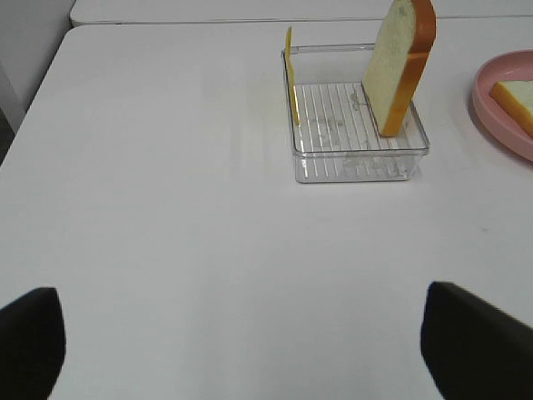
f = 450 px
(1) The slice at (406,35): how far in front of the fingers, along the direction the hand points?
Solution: Still 0.372 metres.
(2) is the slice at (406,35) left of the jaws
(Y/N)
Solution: N
